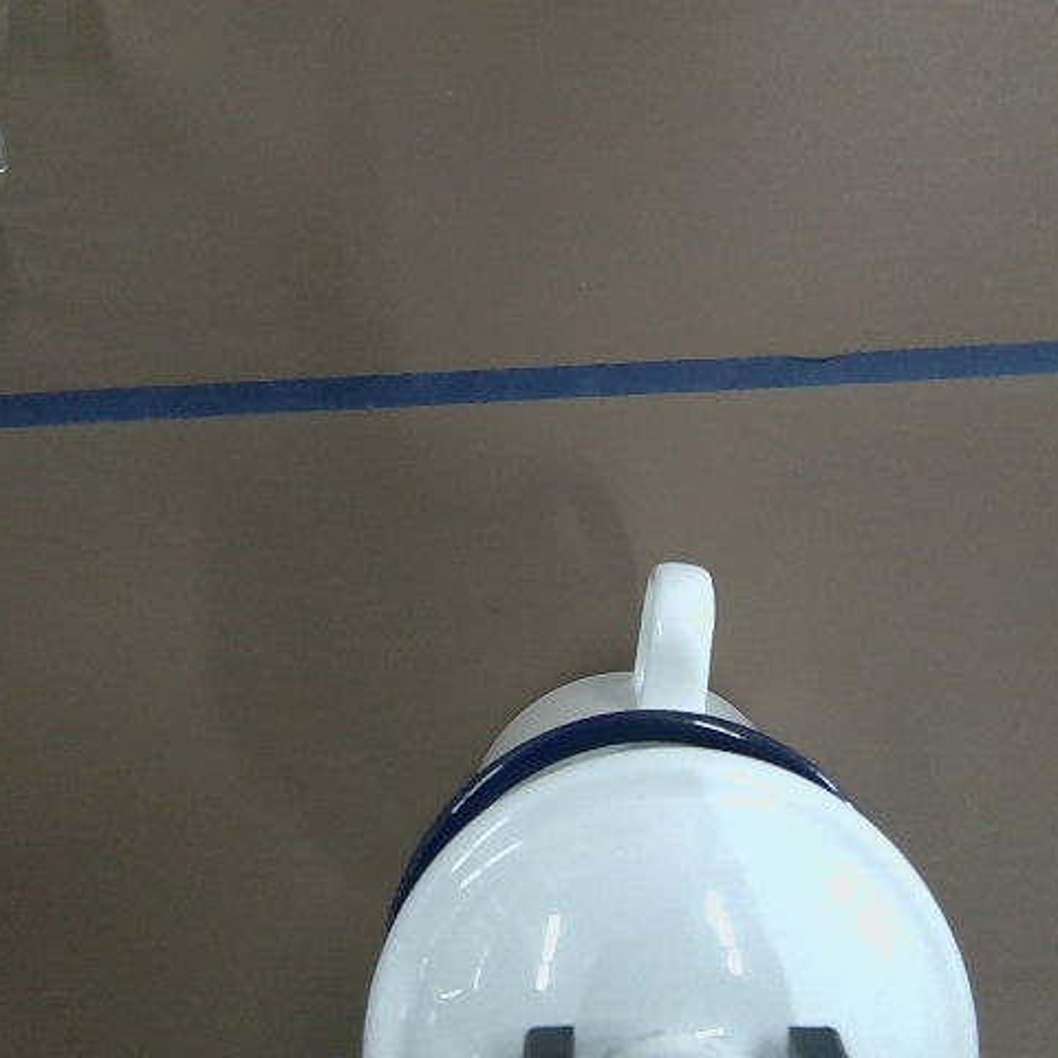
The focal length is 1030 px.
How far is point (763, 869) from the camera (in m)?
0.16
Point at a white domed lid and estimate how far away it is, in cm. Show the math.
Location: (657, 898)
Edge pixels: (408, 901), (933, 901)
Span in pixels = 933 - 408 = 525 px
True span ≈ 8.9 cm
Distance from the camera = focal length × true span / span in pixels = 1030 × 8.9 / 525 = 17.5 cm
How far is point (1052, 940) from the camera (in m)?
0.31
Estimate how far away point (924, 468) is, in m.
0.31
